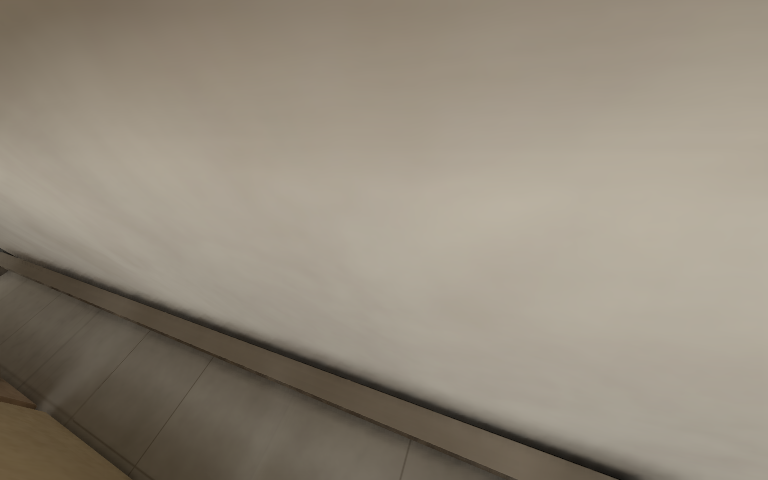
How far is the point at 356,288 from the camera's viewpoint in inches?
18.75

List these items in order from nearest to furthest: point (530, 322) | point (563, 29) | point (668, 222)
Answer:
1. point (563, 29)
2. point (668, 222)
3. point (530, 322)

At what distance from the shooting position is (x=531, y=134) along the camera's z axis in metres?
0.20

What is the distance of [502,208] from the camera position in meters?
0.25

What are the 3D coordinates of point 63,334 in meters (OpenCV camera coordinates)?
(-1.692, 0.499, 1.536)

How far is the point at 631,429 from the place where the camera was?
500 millimetres

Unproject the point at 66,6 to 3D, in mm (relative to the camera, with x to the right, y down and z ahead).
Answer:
(-283, -208, 260)

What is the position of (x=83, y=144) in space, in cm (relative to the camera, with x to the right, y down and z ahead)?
(-45.9, -14.6, 44.5)

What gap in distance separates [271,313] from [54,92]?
574 mm

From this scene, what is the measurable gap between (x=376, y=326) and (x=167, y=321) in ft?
4.04

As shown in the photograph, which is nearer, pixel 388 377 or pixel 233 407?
pixel 388 377

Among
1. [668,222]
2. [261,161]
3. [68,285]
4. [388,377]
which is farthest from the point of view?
[68,285]

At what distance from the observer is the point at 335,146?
26.8 cm

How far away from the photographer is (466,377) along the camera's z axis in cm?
60.3

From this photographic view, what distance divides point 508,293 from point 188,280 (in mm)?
866

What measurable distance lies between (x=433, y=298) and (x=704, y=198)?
0.929ft

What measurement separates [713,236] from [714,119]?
95mm

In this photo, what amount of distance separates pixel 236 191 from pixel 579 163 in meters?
0.38

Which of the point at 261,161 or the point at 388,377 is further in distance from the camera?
the point at 388,377

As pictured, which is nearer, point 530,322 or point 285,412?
point 530,322

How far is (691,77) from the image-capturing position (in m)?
0.15

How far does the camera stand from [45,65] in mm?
334

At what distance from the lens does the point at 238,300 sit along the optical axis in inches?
31.56
